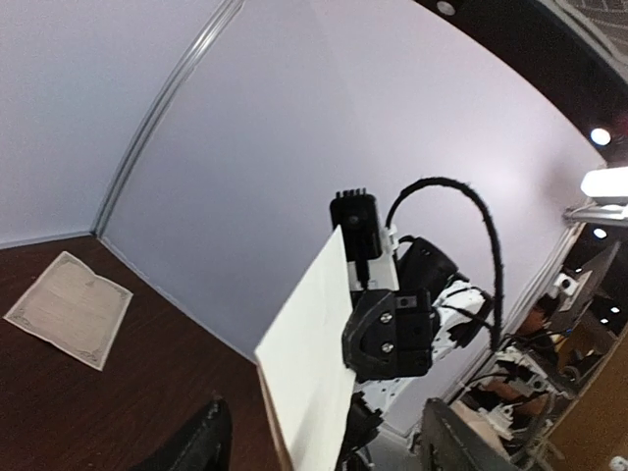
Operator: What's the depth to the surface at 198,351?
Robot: About 62.8cm
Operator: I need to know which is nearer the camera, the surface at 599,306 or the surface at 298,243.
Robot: The surface at 298,243
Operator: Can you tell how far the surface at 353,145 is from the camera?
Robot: About 70.5cm
